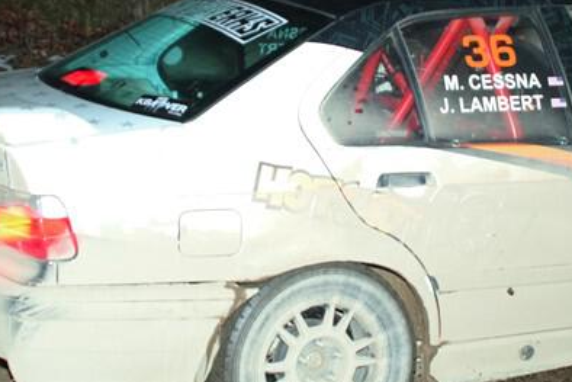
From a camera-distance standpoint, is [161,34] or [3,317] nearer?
[3,317]

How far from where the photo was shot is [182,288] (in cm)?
463

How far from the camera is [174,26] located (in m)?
5.53

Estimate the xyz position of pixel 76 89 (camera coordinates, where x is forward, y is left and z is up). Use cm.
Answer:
(528, 75, 37)

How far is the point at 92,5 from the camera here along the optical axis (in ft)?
38.8

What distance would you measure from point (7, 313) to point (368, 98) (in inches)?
54.2

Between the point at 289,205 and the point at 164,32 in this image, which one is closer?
the point at 289,205

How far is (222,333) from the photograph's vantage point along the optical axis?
4.75 meters

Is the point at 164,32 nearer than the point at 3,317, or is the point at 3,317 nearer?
the point at 3,317

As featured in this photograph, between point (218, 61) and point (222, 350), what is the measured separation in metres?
1.03

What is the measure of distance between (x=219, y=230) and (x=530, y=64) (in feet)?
4.44

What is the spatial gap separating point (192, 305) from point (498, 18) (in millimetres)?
1568

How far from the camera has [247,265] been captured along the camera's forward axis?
4.66 metres

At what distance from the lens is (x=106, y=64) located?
546 cm

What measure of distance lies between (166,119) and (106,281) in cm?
58

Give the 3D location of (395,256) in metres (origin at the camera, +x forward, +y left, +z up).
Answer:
(4.85, -0.37, -0.22)

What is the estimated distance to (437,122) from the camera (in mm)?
4975

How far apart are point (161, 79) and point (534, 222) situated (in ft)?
4.64

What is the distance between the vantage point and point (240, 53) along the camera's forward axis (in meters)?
5.08

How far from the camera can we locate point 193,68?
16.9 ft

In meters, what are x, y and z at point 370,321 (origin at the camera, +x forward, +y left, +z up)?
(4.90, -0.29, -0.44)
